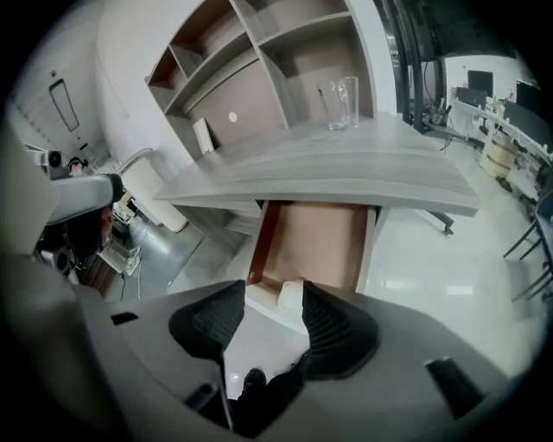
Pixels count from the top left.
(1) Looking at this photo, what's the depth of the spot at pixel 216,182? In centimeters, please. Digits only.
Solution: 23.5
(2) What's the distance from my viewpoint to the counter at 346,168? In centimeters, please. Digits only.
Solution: 12.7
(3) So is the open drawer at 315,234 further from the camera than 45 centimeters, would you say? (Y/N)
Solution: N
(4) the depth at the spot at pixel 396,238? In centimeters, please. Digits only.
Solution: 52.7
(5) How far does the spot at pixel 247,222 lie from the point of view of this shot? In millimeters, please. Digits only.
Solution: 861
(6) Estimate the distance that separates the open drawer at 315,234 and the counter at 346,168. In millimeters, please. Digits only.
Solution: 140
